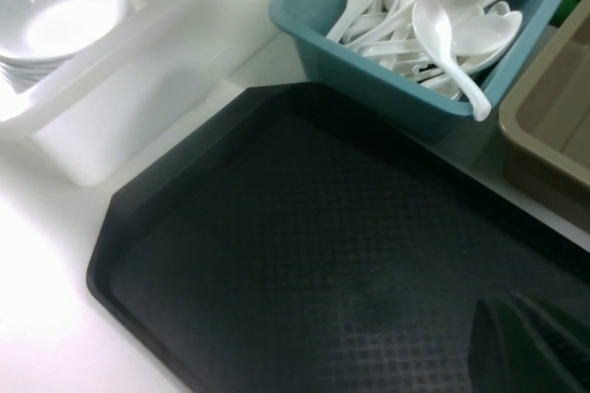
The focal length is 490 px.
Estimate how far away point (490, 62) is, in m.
0.503
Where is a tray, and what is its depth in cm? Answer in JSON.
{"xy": [304, 250], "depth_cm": 44.3}
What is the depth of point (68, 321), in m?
0.405
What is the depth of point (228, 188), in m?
0.473
